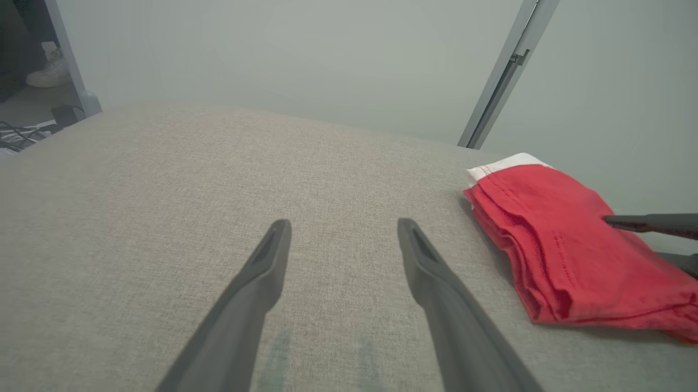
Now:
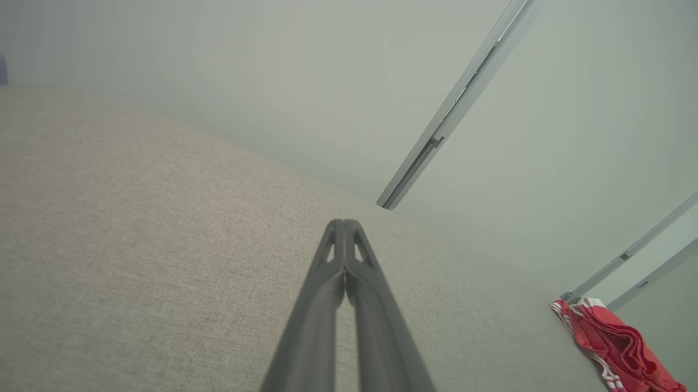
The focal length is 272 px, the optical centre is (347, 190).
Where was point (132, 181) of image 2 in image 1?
[220, 167]
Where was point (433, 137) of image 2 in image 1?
[515, 53]
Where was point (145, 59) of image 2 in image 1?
[202, 58]
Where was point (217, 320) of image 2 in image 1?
[329, 283]
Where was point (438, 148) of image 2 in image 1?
[524, 65]
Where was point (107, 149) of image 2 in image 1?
[192, 144]
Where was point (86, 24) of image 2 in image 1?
[146, 42]
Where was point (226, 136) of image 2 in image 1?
[290, 114]
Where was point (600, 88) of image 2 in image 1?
out of view
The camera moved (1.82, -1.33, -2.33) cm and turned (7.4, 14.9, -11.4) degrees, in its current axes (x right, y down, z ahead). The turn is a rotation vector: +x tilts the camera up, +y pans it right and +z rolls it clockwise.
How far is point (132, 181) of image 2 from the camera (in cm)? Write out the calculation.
In image 1: (220, 167)
Lens distortion: small
Corrected for the turn = (220, 167) rotated by (-7.4, -14.9, 11.4) degrees = (127, 165)
Shift in y = 165 - 181 = -16 px
Pixels from centre = 165 - 190 = -25 px
Depth = (focal length * move down - pixels from centre * move ahead) / shift = (272 * (-1.33) - (-25) * (-2.33)) / (-16) = (-361.76 - 58.25) / (-16) = -420.01 / (-16) = 26.3 cm
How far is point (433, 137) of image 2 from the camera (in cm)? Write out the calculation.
In image 1: (515, 53)
Lens distortion: small
Corrected for the turn = (515, 53) rotated by (-7.4, -14.9, 11.4) degrees = (441, 131)
Shift in x = 441 - 433 = 8 px, too small to triangulate
Estimated depth ~ 72.5 cm
